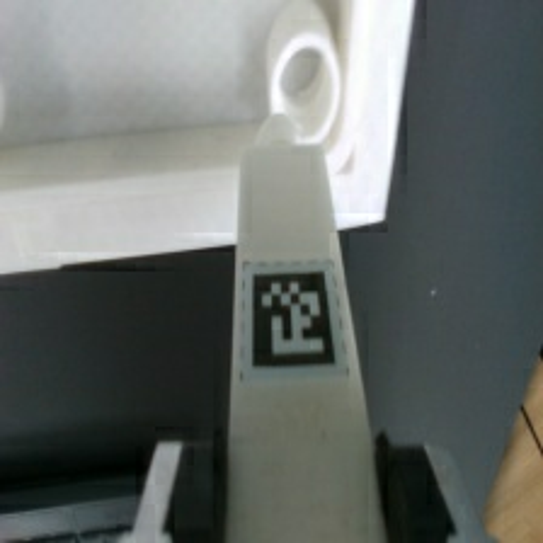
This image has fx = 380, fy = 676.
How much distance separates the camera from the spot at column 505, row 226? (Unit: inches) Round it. ~10 inches
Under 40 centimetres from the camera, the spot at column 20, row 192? yes
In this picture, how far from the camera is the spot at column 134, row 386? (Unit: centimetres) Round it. ~28 centimetres
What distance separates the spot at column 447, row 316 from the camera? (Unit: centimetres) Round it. ~28 centimetres
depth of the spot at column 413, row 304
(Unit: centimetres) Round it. ~27 centimetres
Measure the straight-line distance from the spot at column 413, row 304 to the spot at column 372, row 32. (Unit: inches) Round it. ~5 inches
